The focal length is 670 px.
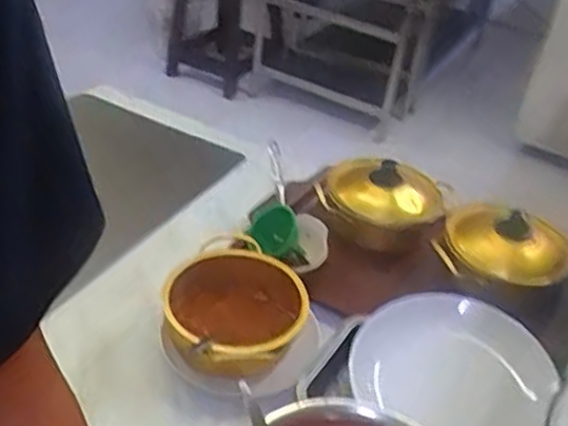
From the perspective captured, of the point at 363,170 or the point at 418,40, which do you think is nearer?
the point at 363,170

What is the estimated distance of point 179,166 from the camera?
2.050m

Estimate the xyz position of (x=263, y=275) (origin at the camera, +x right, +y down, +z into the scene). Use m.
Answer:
(-0.026, 0.082, 0.873)

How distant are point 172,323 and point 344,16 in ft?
7.514

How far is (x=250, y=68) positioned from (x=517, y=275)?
7.221ft

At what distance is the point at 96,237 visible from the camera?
1.362 ft

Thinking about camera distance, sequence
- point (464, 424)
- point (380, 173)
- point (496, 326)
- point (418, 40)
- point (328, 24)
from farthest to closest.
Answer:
point (328, 24), point (418, 40), point (380, 173), point (496, 326), point (464, 424)

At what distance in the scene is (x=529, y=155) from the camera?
279.3 centimetres

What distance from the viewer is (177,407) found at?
0.770 m

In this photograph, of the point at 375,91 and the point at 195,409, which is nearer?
the point at 195,409

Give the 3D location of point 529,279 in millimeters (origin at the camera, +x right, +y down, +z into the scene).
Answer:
(323, 88, 885)

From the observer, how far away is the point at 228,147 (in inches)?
48.80

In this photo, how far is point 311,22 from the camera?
2845 millimetres

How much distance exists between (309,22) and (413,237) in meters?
2.100

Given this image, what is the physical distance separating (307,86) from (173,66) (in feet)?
1.896

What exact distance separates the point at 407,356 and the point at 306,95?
2.154 m

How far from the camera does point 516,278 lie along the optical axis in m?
0.895

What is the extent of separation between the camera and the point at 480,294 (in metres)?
0.860

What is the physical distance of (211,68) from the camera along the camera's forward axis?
2.905 metres

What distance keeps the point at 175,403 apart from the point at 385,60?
2129mm

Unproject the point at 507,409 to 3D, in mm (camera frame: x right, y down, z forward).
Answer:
(236, 207, 710)

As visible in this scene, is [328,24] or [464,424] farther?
[328,24]

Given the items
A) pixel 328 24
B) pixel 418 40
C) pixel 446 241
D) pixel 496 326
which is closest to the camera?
pixel 496 326
